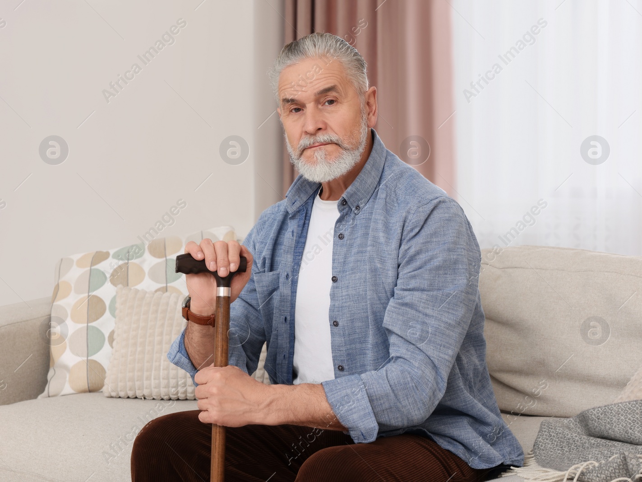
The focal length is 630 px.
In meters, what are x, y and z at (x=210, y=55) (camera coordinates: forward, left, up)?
(3.25, 0.57, 0.96)

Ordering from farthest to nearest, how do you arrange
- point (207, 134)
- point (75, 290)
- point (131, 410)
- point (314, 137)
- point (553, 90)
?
point (207, 134), point (553, 90), point (75, 290), point (131, 410), point (314, 137)

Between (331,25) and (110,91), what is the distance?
1152 mm

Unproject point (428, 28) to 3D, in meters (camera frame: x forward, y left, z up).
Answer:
(2.94, -0.50, 0.99)

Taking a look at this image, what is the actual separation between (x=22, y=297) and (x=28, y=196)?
17.1 inches

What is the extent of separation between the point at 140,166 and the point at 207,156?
1.20 feet

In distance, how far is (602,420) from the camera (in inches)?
50.9

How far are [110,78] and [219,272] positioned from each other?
1965mm

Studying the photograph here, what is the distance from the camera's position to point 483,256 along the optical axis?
1889 millimetres

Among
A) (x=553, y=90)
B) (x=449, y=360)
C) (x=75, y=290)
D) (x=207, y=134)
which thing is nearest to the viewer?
(x=449, y=360)

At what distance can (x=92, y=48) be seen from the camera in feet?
9.18

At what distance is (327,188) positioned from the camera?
4.96ft

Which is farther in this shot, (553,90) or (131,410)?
(553,90)

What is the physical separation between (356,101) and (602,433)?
0.89 m

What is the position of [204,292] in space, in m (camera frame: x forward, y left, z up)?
(1.32, 0.24, -0.11)

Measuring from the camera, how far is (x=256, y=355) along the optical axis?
152 cm

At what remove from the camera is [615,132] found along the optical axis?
2.47 m

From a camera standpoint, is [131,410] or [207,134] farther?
[207,134]

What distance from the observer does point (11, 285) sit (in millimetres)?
2657

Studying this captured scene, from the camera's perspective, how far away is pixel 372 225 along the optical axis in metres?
1.33

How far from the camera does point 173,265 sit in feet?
7.31

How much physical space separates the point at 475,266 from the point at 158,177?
2.12m

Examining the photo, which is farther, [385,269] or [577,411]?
[577,411]
